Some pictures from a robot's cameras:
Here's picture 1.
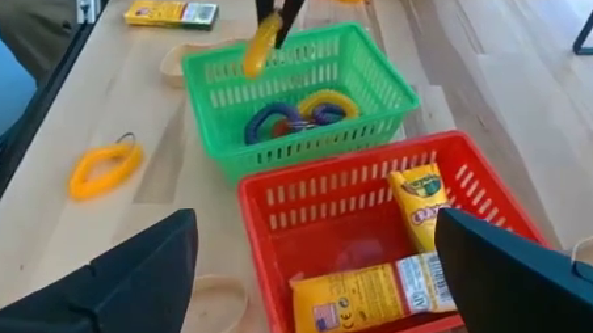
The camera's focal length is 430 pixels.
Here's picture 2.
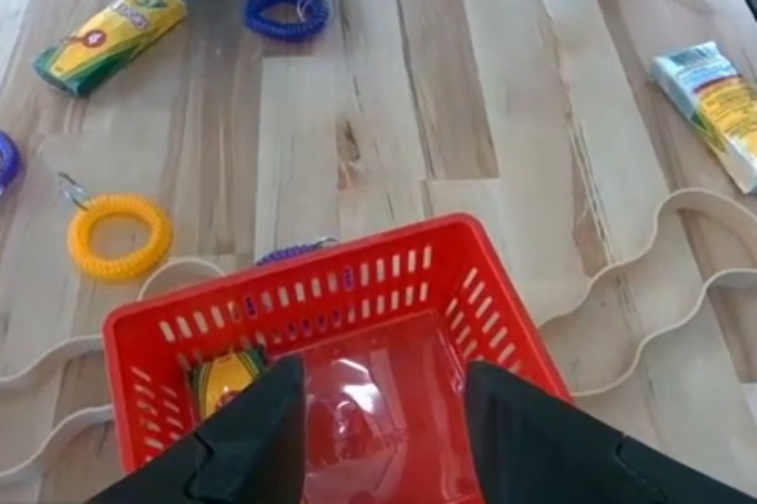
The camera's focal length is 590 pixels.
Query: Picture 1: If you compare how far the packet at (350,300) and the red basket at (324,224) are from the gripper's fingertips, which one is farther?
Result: The red basket.
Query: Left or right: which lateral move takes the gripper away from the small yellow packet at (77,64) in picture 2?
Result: Right.
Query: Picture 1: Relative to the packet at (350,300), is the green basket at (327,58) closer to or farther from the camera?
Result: Farther.
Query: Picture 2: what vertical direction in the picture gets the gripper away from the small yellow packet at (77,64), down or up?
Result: Down.
